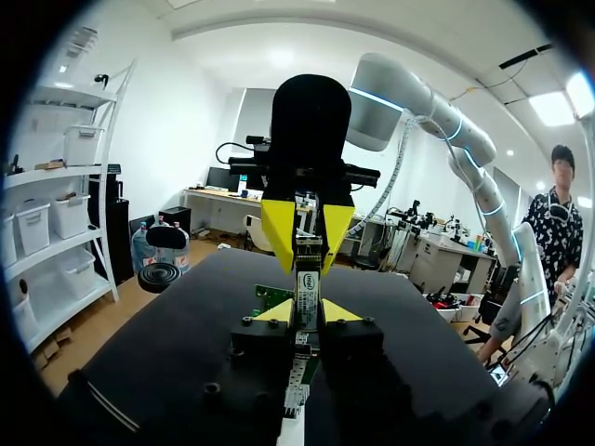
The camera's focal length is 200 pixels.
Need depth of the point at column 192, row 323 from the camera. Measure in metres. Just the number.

0.270

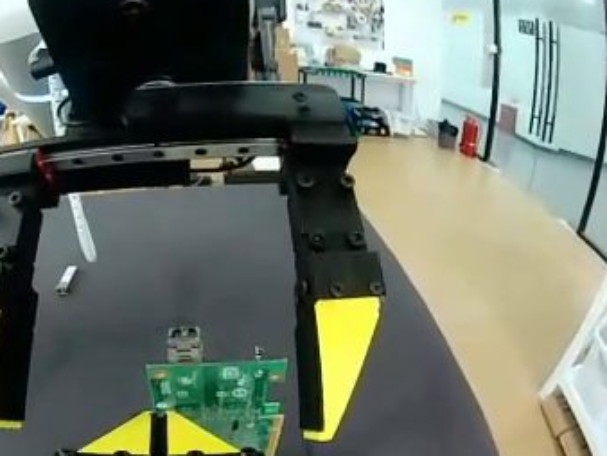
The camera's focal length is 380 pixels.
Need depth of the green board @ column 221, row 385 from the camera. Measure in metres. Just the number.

0.163

